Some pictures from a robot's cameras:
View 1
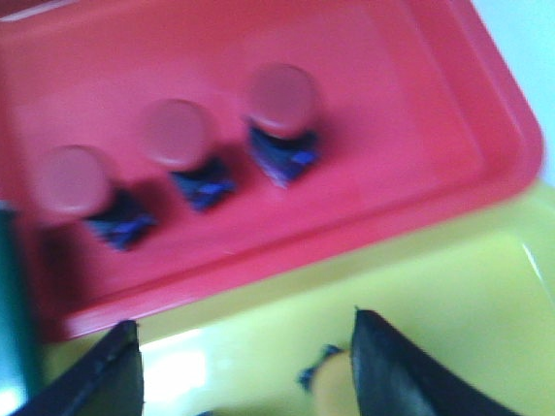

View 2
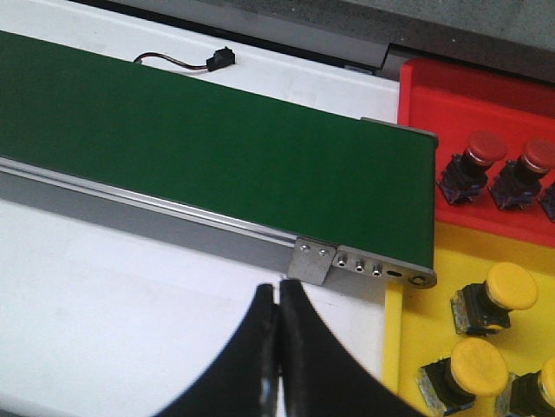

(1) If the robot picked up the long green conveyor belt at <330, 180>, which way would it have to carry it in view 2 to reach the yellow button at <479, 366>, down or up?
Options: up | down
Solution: down
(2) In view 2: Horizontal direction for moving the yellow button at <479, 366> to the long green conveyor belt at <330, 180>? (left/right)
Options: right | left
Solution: left
